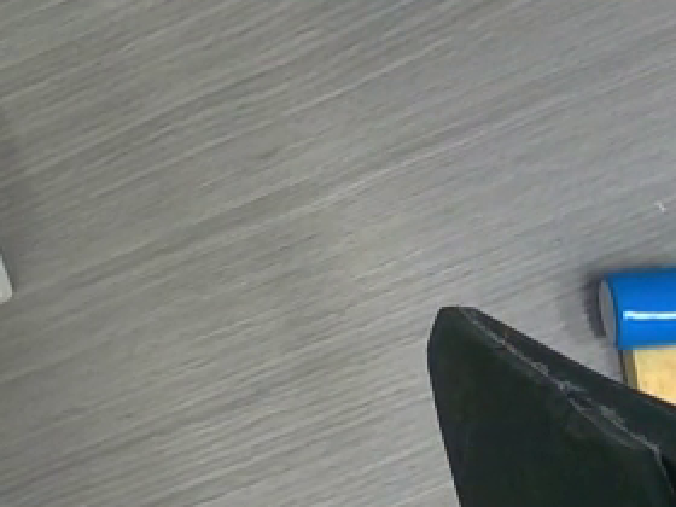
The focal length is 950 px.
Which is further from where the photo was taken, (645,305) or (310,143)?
(310,143)

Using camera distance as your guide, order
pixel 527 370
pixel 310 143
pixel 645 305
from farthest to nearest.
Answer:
pixel 310 143, pixel 645 305, pixel 527 370

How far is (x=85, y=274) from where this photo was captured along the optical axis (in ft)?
1.218

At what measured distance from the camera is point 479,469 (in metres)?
0.134

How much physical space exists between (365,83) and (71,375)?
6.46 inches

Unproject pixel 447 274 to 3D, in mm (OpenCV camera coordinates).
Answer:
(40, 7, 375)

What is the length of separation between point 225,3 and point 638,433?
306mm

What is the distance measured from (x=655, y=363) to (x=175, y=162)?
191 mm

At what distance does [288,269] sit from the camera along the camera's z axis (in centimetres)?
37.3

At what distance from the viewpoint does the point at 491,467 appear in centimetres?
12.9

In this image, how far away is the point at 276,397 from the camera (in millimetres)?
373

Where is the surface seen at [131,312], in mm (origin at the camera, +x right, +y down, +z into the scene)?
(-82, 24, 372)

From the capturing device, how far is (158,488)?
0.372m

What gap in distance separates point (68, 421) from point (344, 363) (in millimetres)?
112

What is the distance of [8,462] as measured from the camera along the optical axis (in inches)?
14.60

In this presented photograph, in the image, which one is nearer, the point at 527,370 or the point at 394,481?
the point at 527,370

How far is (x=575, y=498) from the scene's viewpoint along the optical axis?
0.350 feet

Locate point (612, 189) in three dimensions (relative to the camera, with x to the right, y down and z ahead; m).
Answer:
(0.101, -0.025, 0.376)

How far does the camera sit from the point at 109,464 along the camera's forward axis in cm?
37.2

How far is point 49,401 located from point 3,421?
0.068 ft

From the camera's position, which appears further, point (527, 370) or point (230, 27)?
point (230, 27)

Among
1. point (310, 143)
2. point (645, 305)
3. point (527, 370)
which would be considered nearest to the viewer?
point (527, 370)
